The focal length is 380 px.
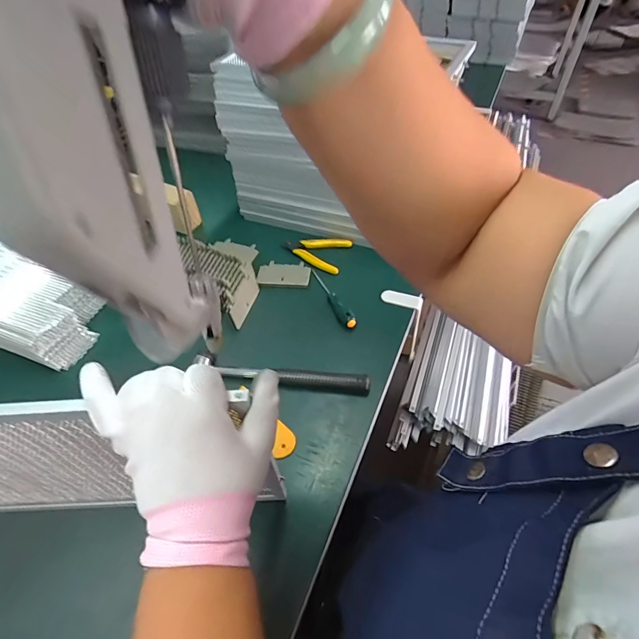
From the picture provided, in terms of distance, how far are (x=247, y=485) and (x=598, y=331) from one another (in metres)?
0.223

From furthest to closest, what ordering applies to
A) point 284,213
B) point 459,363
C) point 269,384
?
point 284,213, point 459,363, point 269,384

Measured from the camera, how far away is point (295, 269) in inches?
25.31

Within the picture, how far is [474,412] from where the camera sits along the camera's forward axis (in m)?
0.577

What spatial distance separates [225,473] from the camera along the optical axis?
0.239 m

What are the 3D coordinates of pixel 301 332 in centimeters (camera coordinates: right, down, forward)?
(-2.9, 2.2, 60.2)

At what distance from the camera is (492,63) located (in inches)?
48.26

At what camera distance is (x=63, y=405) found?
0.877 feet

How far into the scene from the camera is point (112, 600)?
366 mm

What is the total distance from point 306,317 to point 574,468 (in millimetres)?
451

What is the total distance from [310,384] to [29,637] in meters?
0.365

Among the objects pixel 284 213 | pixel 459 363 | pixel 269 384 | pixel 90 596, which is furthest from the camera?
pixel 284 213

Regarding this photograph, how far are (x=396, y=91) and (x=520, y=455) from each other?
214 millimetres

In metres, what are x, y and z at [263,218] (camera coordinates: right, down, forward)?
(-0.104, -0.187, 0.730)

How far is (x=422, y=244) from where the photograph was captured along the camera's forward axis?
26.2cm

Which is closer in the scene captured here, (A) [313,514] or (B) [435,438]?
(A) [313,514]

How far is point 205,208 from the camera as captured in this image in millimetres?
731

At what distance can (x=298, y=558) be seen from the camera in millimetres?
380

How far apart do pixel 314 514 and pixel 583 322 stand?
32.7cm

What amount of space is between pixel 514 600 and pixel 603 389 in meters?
0.120

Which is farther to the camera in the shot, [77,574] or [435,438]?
[435,438]

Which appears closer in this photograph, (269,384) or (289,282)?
(269,384)

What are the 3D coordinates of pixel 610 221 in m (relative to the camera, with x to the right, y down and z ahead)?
(0.150, -0.050, 0.196)
